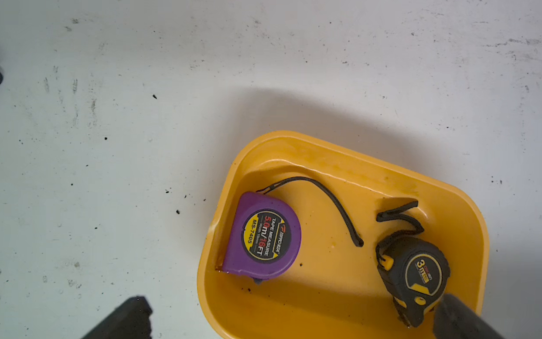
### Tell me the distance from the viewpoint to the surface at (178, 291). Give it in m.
0.300 m

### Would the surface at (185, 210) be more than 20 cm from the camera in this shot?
Yes

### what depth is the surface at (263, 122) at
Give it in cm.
31.6 cm

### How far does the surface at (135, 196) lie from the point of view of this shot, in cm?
30.1 cm

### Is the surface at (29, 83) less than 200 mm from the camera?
No

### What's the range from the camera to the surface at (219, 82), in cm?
31.5 cm

